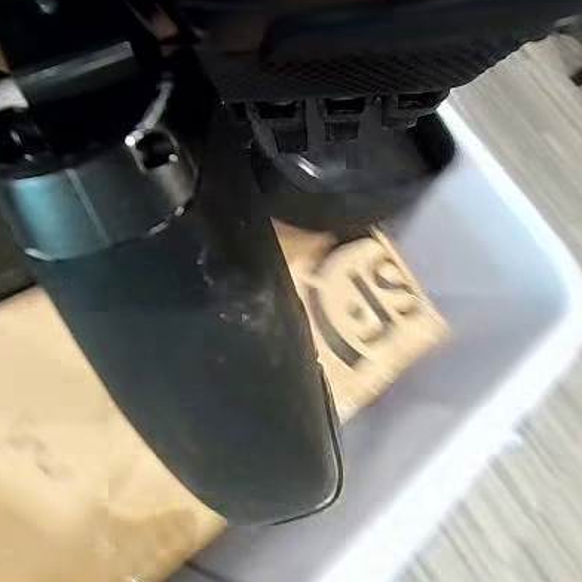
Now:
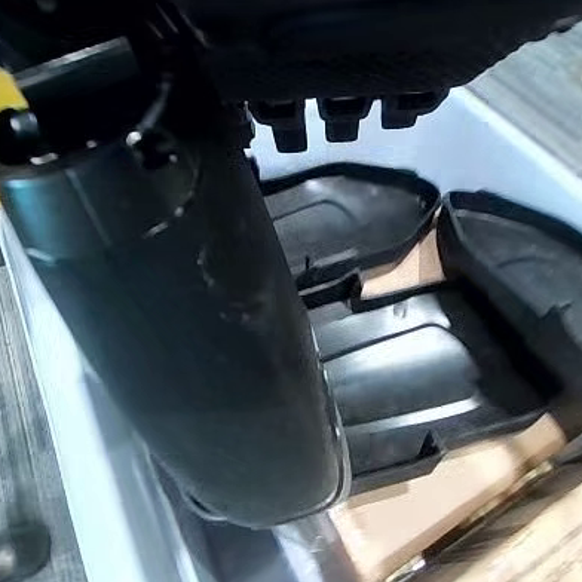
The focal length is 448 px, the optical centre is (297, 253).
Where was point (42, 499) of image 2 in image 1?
out of view
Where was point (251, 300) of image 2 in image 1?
on the gripper
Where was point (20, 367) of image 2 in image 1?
out of view
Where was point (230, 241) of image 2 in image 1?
on the gripper
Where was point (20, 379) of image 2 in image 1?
out of view
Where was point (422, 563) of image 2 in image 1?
hidden
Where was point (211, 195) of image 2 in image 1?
on the gripper
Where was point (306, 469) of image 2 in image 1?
on the gripper
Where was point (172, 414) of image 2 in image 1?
on the gripper
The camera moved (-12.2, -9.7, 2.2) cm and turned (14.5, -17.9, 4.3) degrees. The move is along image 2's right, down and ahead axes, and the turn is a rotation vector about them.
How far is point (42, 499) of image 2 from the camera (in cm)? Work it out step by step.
Match in image 1: out of view, so can't triangulate
Depth by eye ≈ 60.5 cm
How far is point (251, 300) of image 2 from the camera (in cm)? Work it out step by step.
Match in image 1: it moves with the camera, so can't triangulate
Depth by eye ≈ 6.8 cm
